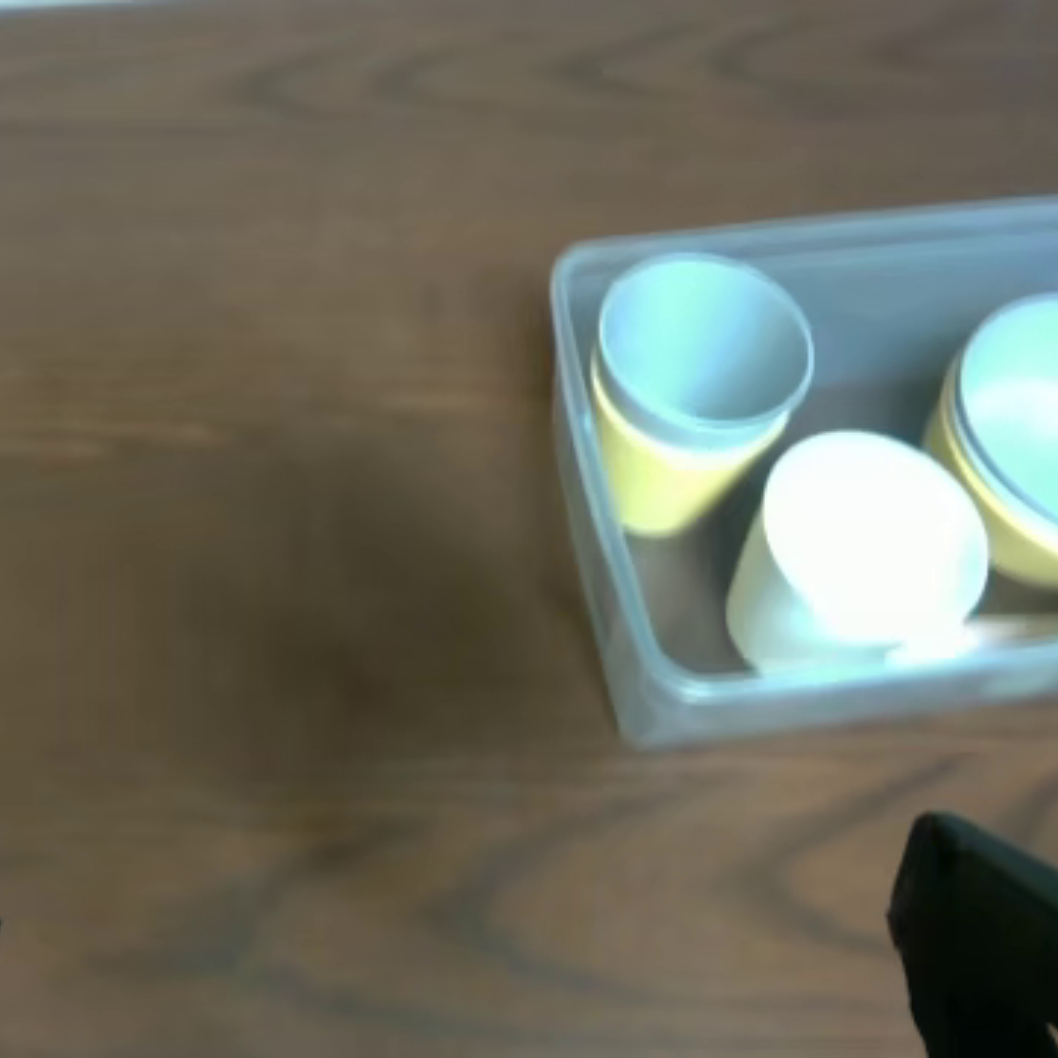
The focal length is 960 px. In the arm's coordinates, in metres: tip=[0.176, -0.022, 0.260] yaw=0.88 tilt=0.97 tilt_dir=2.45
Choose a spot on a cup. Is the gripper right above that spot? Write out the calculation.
Cup: at (703, 336)
Where the gripper would land: (404, 1005)
Offset right in the picture: about 0.110 m
Offset up in the picture: about 0.227 m
Picture right, in the arm's axes = (cos(yaw), sin(yaw)) = (cos(0.88), sin(0.88)) = (0.637, 0.771)
Picture up, in the arm's axes = (-sin(yaw), cos(yaw)) = (-0.771, 0.637)
Move = offset right * picture right + offset up * picture up = 0.110 * (0.637, 0.771) + 0.227 * (-0.771, 0.637) = (-0.105, 0.229) m
Goal = tip + move = (0.176, -0.022) + (-0.105, 0.229) = (0.071, 0.207) m
Distance to move = sqrt((-0.105)^2 + 0.229^2) = 0.252 m
Lined up (within 0.02 m)? 0.252 >= 0.02, so no
